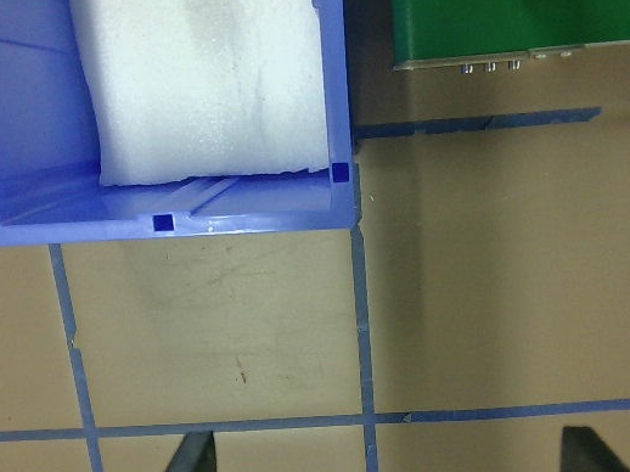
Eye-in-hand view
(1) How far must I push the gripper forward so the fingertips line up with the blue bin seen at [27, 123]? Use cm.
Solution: 18 centimeters
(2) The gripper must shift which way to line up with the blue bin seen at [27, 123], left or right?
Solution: left
